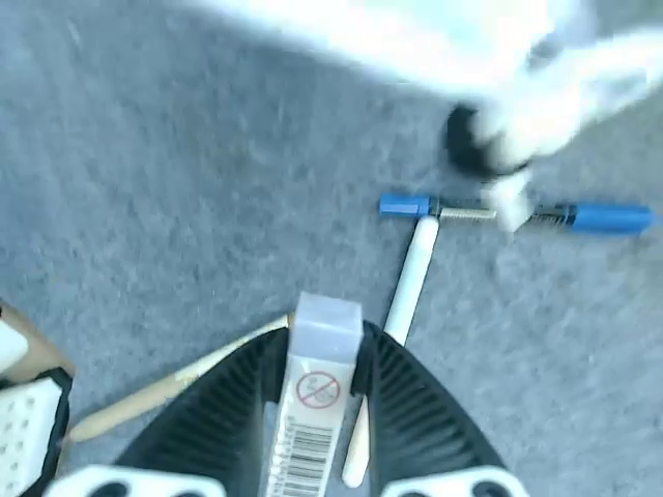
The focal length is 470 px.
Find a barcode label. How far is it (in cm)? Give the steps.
Location: (316, 410)
Edge pixels: (277, 424), (338, 436)
Size in pixels = sqrt((338 - 277)^2 + (436 - 424)^2) = 62 px
Physical size: about 1.7 cm
Depth = focal length * physical size / size in pixels = 470 * 1.7 / 62 = 12.9 cm
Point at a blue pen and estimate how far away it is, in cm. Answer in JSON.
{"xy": [609, 218], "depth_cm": 24.0}
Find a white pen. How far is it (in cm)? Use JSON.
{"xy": [402, 299], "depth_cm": 24.1}
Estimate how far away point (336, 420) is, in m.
0.123
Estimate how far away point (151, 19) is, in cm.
24.0
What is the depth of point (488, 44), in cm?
24.3
